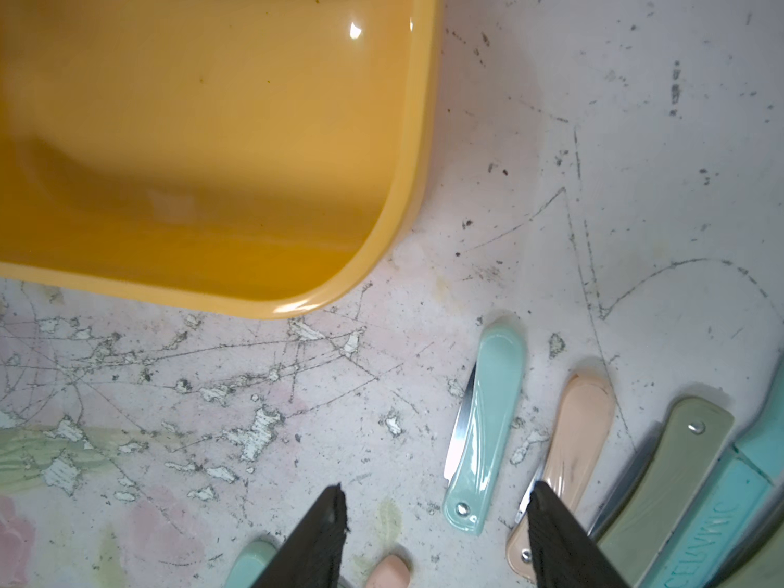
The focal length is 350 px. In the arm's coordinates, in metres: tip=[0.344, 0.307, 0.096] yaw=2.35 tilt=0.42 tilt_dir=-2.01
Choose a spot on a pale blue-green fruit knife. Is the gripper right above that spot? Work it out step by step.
Pale blue-green fruit knife: pixel (483, 421)
Going straight down, the gripper lands at: (457, 407)
Error right in the picture ≈ 0.013 m
Error up in the picture ≈ -0.004 m
Picture right, in the arm's axes = (cos(yaw), sin(yaw)) = (cos(2.35), sin(2.35)) = (-0.703, 0.711)
Picture up, in the arm's axes = (-sin(yaw), cos(yaw)) = (-0.711, -0.703)
Move = error right · picture right + error up · picture up = 0.013 · (-0.703, 0.711) + (-0.004) · (-0.711, -0.703) = (-0.006, 0.012) m
New position = tip + move = (0.344, 0.307) + (-0.006, 0.012) = (0.338, 0.319) m
Length of the move = √((-0.006)² + 0.012²) = 0.013 m
Lined up (within 0.02 m)? 0.013 < 0.02, so yes
